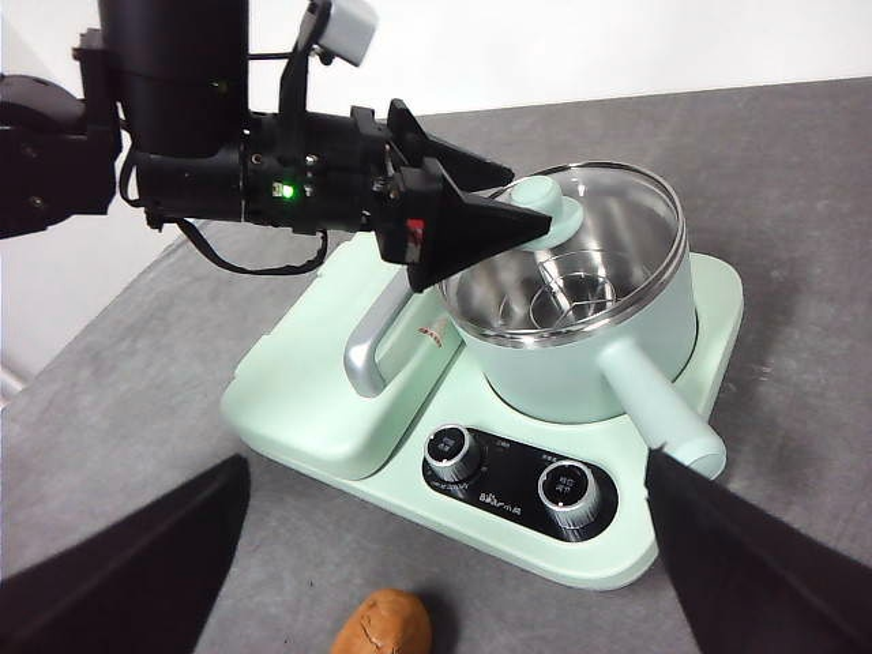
Q: how far are the fingertips from the knob located at (567, 484)? Report lengths in centimetres. Digits only.
24.8
